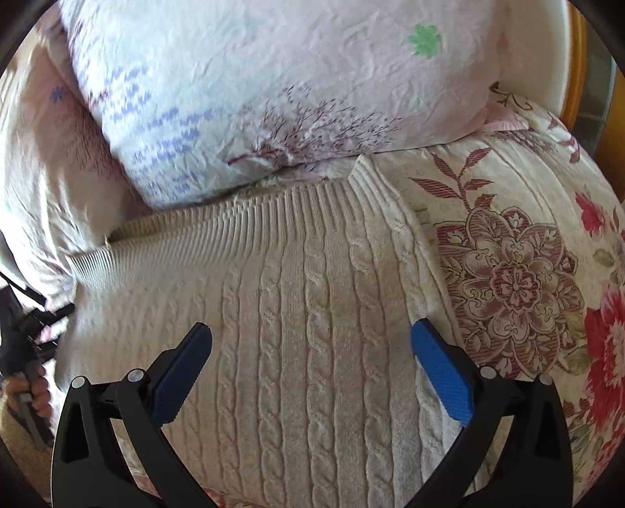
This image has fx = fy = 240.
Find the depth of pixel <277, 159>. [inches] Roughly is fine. 7 inches
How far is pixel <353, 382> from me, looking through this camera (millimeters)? 103 millimeters
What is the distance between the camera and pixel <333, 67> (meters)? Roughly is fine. 0.11 meters
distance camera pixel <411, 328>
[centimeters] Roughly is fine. 11 centimeters
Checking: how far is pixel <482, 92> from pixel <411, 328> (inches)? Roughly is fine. 8 inches
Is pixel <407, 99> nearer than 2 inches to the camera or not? no
